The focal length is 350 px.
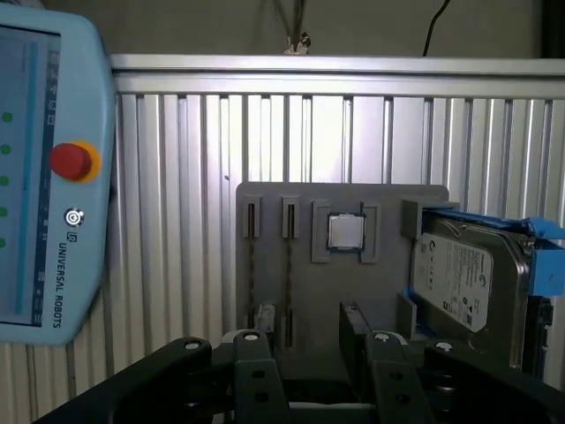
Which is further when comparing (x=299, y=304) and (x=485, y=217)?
(x=299, y=304)

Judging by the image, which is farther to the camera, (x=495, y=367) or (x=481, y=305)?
(x=481, y=305)

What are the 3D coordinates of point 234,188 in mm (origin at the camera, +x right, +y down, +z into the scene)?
(-47, -27, 338)

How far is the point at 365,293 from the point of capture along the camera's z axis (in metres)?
0.344

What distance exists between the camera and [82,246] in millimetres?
308

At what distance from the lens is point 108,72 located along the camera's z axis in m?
0.301

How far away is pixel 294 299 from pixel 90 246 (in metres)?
0.194

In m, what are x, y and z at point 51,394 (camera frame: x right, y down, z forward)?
(-0.239, 0.184, 0.355)

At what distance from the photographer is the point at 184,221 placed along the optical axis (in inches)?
13.41

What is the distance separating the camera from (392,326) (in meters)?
0.348

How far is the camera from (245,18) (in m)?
1.085

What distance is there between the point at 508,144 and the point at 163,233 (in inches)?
13.82

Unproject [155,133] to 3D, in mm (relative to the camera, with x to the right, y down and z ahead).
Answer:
(-122, -79, 332)

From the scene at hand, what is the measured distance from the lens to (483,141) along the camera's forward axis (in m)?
0.339

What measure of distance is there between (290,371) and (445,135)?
0.915 feet

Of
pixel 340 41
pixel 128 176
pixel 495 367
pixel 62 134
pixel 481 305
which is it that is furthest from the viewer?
pixel 340 41

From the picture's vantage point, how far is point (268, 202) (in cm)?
33.0

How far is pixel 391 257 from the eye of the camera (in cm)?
34.0

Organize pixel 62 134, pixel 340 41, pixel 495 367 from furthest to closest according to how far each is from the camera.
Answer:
pixel 340 41, pixel 62 134, pixel 495 367

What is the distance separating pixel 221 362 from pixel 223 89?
278 mm

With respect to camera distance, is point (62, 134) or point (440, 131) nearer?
point (62, 134)

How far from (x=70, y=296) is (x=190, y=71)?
0.234 metres

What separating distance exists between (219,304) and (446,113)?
29.1 cm
